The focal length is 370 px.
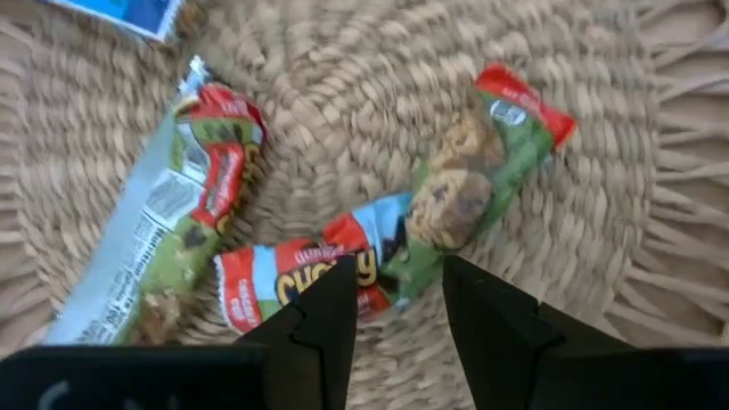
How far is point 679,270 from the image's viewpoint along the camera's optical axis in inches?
5.00

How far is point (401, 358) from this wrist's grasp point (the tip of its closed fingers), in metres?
0.042

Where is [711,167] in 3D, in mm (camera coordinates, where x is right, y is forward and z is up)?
(122, 129, 14)

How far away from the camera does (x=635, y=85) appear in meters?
0.133

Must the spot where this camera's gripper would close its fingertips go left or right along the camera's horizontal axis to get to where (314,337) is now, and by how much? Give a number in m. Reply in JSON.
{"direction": "left", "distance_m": 0.019}

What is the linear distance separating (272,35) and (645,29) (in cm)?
14.0

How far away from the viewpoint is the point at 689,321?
0.125 m

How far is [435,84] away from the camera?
138 mm

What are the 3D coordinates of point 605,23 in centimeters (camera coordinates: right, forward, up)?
(8.9, 13.6, 6.9)

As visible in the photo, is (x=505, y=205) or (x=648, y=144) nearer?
(x=505, y=205)

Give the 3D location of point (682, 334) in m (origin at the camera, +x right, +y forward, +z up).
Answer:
(0.109, 0.125, -0.043)

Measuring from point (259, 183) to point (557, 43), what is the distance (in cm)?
12.3

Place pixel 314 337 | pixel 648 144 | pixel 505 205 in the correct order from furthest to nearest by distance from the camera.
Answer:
pixel 648 144, pixel 505 205, pixel 314 337

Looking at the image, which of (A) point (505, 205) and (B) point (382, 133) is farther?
(B) point (382, 133)

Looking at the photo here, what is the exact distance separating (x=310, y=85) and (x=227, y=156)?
0.043 m

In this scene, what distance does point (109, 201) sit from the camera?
14.4 centimetres

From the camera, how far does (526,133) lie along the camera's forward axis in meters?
0.108

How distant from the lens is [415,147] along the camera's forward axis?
0.449 ft

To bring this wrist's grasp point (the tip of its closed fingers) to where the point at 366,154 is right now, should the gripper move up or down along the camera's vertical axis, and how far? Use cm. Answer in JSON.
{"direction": "up", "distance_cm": 3.9}

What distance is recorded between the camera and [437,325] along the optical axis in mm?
132

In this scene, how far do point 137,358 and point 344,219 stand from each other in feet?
0.285

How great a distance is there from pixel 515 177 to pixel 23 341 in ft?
0.626

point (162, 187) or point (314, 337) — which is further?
point (162, 187)

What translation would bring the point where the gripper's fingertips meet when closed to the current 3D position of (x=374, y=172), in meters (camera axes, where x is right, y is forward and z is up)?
(-0.008, 0.028, 0.032)

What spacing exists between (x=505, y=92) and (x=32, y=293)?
190mm

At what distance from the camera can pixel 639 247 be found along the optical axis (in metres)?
0.129

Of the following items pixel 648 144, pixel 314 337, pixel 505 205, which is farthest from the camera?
pixel 648 144
